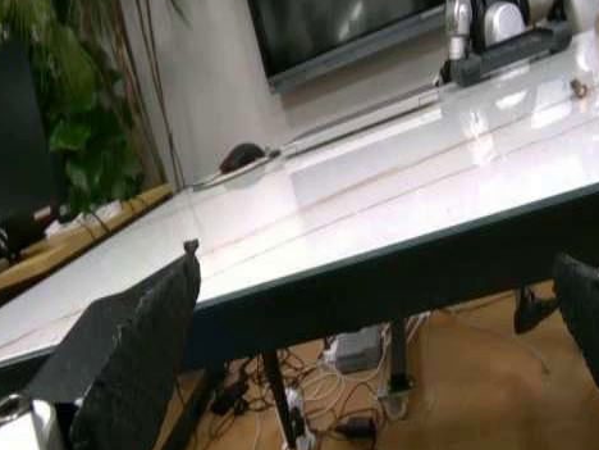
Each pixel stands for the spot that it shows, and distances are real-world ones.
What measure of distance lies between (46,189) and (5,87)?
228mm

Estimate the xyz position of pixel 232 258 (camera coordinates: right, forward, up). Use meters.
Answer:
(-0.057, 0.366, -0.022)

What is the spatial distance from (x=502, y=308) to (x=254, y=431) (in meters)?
1.069

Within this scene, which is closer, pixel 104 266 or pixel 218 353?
pixel 218 353

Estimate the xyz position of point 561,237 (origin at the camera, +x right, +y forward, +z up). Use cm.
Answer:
(15.9, 23.6, -0.6)

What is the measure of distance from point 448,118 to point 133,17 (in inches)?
104.12

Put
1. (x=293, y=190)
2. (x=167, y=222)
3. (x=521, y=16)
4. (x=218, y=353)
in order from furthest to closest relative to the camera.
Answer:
(x=521, y=16), (x=167, y=222), (x=293, y=190), (x=218, y=353)

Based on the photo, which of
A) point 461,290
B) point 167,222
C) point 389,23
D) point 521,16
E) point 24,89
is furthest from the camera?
point 389,23

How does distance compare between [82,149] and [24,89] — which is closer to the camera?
[24,89]

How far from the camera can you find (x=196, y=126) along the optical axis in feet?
9.428

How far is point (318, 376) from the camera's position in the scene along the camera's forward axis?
5.655 ft

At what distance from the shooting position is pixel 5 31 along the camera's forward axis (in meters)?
2.196

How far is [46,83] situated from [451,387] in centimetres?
235.4

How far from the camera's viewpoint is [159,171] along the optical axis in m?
2.754

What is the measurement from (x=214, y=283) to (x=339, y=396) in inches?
52.71

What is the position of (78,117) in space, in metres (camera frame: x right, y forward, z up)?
(-1.224, 2.441, 0.446)

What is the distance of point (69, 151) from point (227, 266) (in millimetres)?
2353

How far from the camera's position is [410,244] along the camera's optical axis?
0.841 ft

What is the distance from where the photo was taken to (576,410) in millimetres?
1103

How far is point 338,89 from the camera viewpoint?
2.591 m

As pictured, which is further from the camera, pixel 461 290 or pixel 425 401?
pixel 425 401

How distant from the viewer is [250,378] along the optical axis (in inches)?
74.63

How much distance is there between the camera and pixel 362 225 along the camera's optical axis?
1.016 ft
